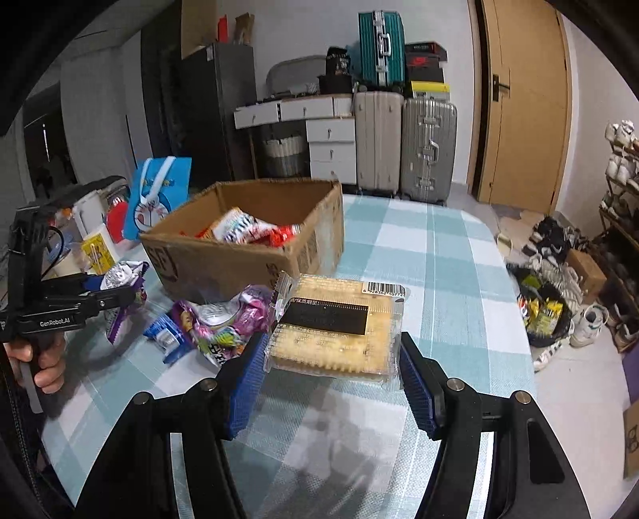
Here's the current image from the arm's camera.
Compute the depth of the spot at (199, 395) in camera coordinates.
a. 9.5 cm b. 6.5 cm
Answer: b
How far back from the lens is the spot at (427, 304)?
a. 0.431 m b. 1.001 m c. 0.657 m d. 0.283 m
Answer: d
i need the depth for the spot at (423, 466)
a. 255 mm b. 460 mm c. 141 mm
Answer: c
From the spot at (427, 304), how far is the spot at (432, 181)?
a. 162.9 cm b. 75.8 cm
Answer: a
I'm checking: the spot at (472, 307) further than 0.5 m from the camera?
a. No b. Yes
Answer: a
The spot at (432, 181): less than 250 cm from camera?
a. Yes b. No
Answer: a
